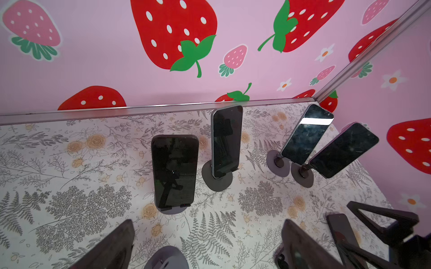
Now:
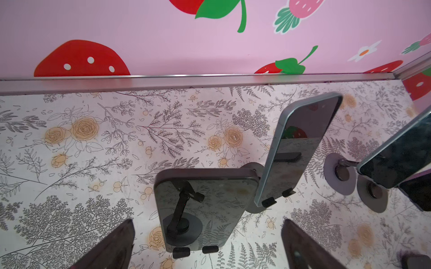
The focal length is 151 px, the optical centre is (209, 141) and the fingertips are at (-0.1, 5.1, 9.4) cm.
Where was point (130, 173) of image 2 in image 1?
[128, 169]
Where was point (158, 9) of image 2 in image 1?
[147, 67]
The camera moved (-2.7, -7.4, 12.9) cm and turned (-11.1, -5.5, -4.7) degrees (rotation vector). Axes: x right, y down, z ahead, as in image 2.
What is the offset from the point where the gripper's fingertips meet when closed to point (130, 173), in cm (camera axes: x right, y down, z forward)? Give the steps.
In image 1: (128, 169)
Lens distortion: small
Without the rotation = (128, 169) rotated by (11.1, 5.5, 4.7) degrees = (146, 133)
Shift in y = 133 - 173 = -40 px
Pixels from centre = 133 - 141 = -8 px
Depth = (focal length * move down - pixels from centre * move ahead) / shift = (151 * (-7.4) - (-8) * 12.9) / (-40) = (-1117.4 - (-103.2)) / (-40) = -1014.2 / (-40) = 25.4 cm
Right of the camera ~ -13.2 cm
Down from the camera ~ 5.1 cm
From the fingertips = (right, down, depth) - fingertips = (-13.2, 5.1, 25.4) - (-0.1, 5.1, 9.4) = (-13.1, 0.0, 16.0) cm
Between the fingers? no
